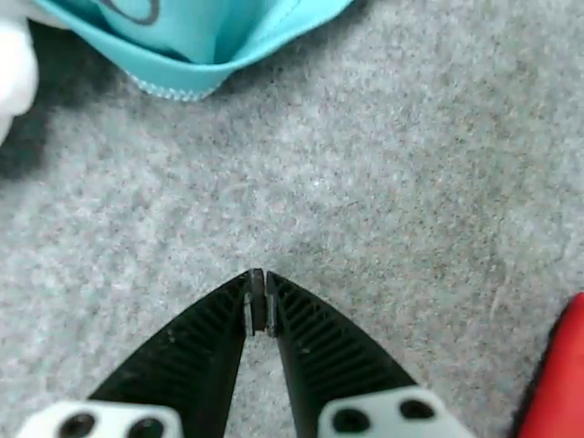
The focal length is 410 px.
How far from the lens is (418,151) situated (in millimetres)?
139

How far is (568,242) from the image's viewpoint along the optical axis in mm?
147

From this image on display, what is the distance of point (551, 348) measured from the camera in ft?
0.487

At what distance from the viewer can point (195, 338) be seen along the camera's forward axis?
97mm

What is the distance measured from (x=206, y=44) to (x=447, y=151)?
0.283 ft

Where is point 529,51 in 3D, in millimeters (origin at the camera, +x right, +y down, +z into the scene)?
(84, -55, 140)

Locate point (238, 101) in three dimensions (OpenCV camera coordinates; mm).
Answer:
(-14, -36, 133)

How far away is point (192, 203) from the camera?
0.134 m

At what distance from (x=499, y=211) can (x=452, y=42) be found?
0.059 metres

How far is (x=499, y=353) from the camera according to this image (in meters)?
0.148

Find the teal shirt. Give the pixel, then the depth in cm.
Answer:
(210, 46), 10.4 cm

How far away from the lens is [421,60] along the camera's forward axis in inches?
5.39

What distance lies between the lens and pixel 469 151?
0.141 m

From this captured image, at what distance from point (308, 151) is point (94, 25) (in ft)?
0.228

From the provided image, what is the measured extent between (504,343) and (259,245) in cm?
9.4
